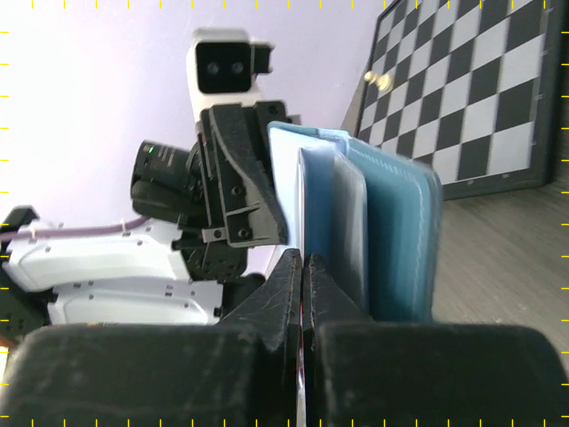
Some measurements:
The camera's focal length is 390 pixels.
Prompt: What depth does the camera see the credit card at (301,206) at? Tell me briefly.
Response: 13.7 cm.

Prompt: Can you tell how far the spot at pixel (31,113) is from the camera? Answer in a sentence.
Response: That's 66.7 cm.

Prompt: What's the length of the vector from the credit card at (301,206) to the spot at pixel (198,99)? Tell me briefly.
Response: Roughly 19.1 cm.

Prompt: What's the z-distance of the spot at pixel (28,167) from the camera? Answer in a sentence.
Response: I'd estimate 70.2 cm.

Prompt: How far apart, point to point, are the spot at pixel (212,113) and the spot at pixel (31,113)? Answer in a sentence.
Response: My estimate is 55.4 cm.

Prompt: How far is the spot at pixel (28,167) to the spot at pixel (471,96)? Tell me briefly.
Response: Just about 72.0 cm.

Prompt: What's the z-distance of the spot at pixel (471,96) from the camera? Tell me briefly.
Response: Estimated at 33.2 cm.

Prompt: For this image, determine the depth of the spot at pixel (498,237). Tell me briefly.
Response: 29.2 cm.

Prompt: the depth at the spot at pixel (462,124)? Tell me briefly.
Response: Maybe 33.3 cm.

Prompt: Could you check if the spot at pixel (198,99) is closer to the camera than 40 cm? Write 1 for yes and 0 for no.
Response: 1

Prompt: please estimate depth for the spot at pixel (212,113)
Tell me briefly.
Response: Roughly 26.8 cm from the viewpoint.

